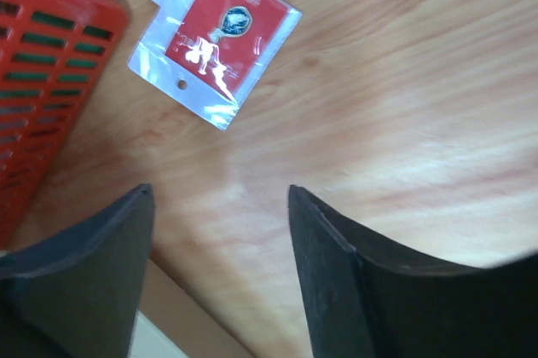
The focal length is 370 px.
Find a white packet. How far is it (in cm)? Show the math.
Position in the image: (205, 72)
Edge pixels: (162, 7), (263, 72)
Size in the image = √((263 − 162)² + (72 − 7)²) = 120 px
Actual size ≈ 9.6 cm
Distance from the camera = focal length × actual size ÷ size in the image = 370 × 9.6 ÷ 120 = 29.6 cm
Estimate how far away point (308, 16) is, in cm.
26.1
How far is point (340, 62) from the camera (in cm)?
25.8
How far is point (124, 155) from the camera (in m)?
0.336
